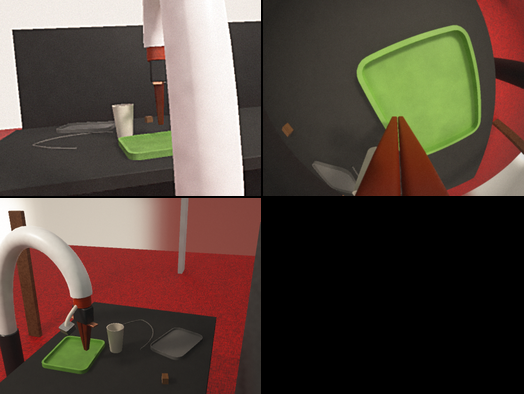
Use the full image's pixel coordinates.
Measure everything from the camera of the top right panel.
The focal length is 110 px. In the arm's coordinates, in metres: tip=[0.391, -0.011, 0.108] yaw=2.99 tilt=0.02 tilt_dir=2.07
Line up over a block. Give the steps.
Block: pixel (287, 129)
Going straight down, the gripper lands at: (396, 106)
Gap right in the image: about -0.297 m
Gap up in the image: about -0.068 m
Image right, in the arm's axes = (cos(yaw), sin(yaw)) = (cos(2.99), sin(2.99)) = (-0.989, 0.151)
Image up, in the arm's axes = (-sin(yaw), cos(yaw)) = (-0.151, -0.989)
Move = gap right * image right + gap up * image up = -0.297 * (-0.989, 0.151) + (-0.068) * (-0.151, -0.989) = (0.304, 0.022) m
Goal = tip + move = (0.391, -0.011) + (0.304, 0.022) = (0.695, 0.011) m
Distance to move = sqrt(0.304^2 + 0.022^2) = 0.305 m
Lined up before moving (within 0.02 m)? 0.305 >= 0.02, so no
